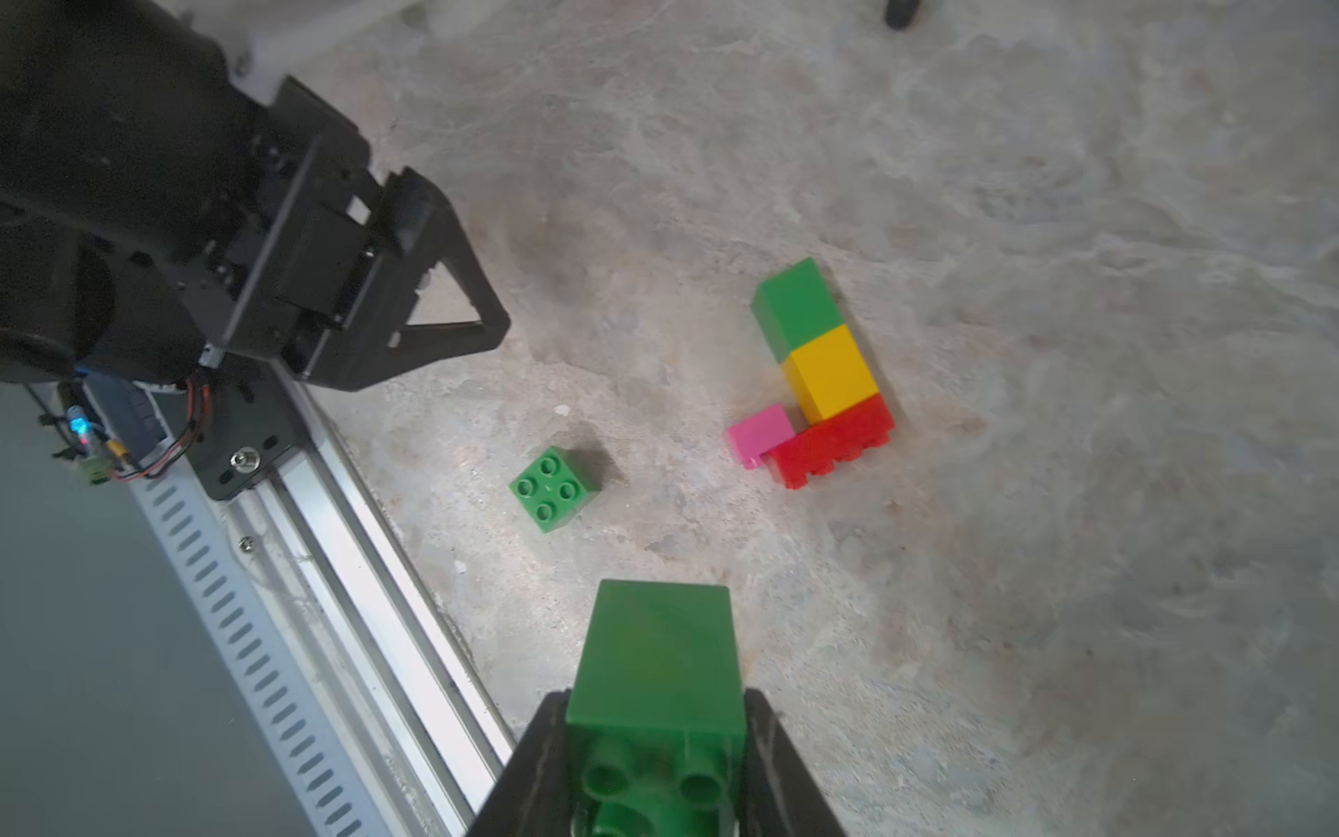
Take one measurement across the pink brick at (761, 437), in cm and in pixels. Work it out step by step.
True span ≈ 3.3 cm
Opposite edges: (735, 451), (791, 423)
Span in the image = √((791 − 735)² + (451 − 423)²) = 63 px
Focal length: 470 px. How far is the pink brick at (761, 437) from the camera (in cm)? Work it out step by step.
Depth = focal length × true span / span in the image = 470 × 3.3 / 63 = 24.6 cm
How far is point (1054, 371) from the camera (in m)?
0.273
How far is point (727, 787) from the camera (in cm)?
7.9
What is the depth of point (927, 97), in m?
0.293
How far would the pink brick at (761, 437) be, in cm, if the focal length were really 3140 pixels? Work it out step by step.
Depth = focal length × true span / span in the image = 3140 × 3.3 / 63 = 164.5 cm
